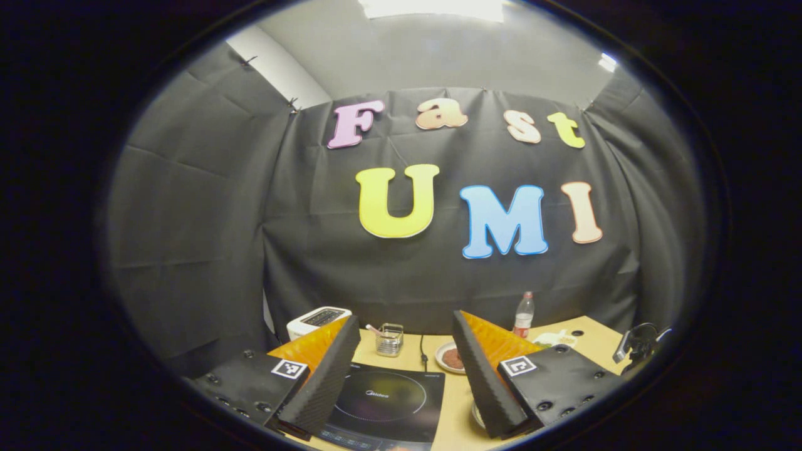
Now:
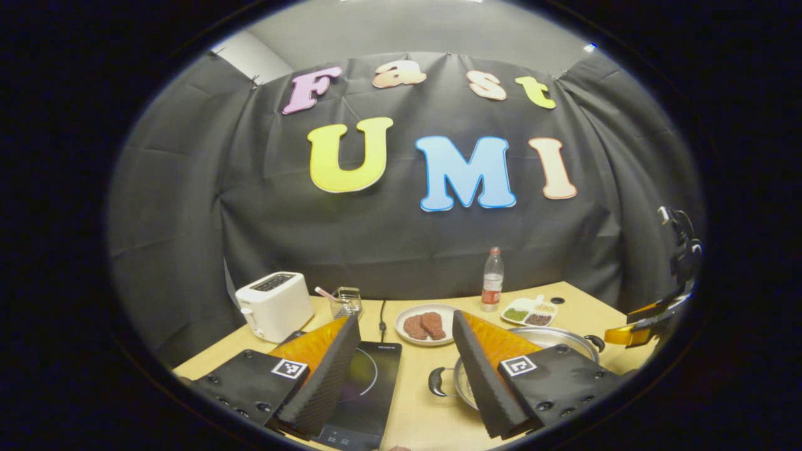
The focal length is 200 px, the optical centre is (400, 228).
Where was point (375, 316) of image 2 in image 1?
[416, 349]
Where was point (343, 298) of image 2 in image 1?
[387, 333]
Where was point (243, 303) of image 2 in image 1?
[293, 334]
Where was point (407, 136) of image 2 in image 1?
[452, 183]
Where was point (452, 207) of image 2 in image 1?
[490, 255]
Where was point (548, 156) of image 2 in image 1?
[578, 201]
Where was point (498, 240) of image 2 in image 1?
[530, 283]
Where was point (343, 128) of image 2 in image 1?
[391, 172]
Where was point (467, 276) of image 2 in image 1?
[500, 316]
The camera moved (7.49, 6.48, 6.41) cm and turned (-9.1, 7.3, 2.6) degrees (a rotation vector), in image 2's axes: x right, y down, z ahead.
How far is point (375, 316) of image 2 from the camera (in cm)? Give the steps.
Match in image 1: (416, 349)
Lens distortion: too large to triangulate
Depth ≈ 59.4 cm
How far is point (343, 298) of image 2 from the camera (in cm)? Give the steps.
Match in image 1: (387, 333)
Lens distortion: too large to triangulate
Depth ≈ 57.7 cm
